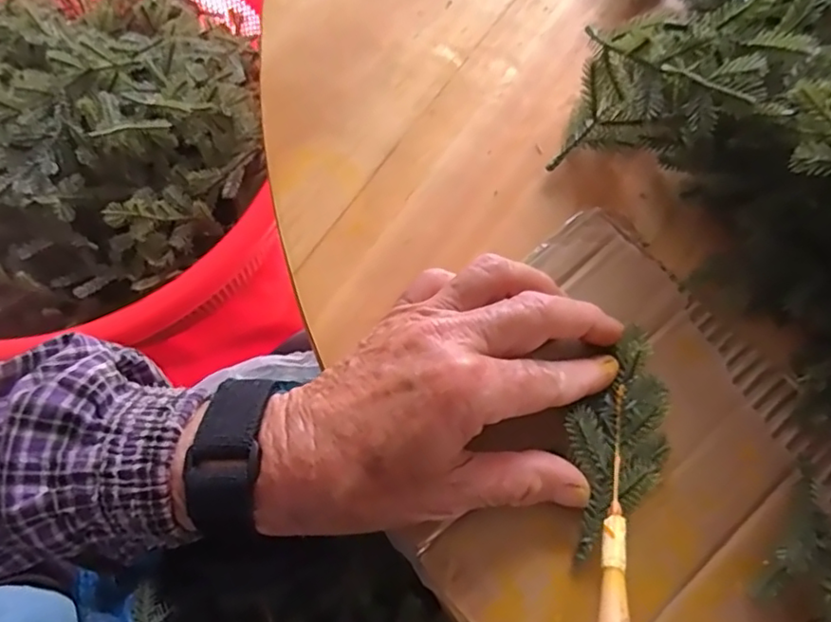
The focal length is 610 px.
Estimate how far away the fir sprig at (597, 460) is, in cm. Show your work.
Opposite edges: (635, 325), (574, 565)
Actual size ≈ 10.1 cm
Size in pixels = √((635 - 574)² + (565 - 325)²) = 248 px
Distance from the camera = focal length × actual size / size in pixels = 610 × 10.1 / 248 = 24.8 cm
